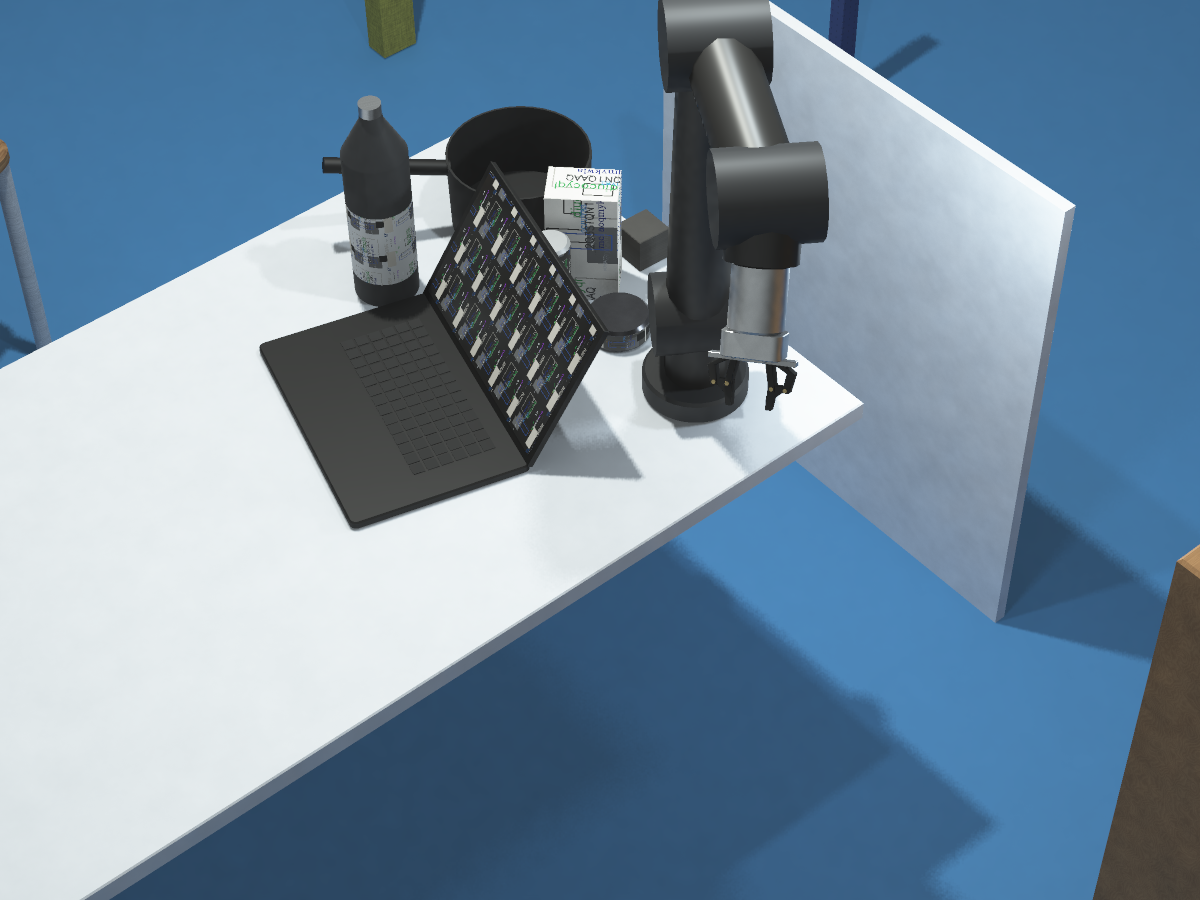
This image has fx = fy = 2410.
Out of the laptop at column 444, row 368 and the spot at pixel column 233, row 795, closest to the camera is the spot at pixel column 233, row 795.
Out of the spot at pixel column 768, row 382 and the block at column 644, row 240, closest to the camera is the spot at pixel column 768, row 382.
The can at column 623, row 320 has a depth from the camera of 10.4 ft.
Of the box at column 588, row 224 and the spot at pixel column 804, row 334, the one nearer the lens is the box at column 588, row 224.
